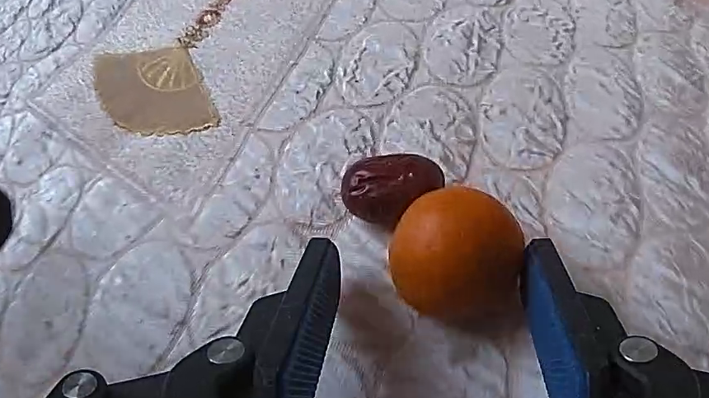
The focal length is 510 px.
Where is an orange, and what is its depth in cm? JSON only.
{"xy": [457, 245], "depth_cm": 10.8}
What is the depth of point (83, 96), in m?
0.172
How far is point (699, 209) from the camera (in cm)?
14.1
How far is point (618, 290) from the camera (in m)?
0.126
